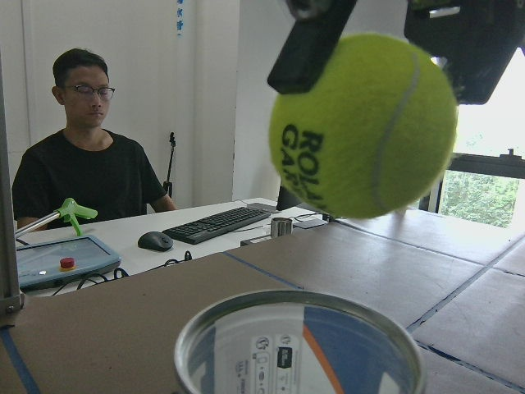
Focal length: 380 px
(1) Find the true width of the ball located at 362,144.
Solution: Approx. 7.7 centimeters
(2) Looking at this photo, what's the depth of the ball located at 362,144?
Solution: Approx. 14.7 centimeters
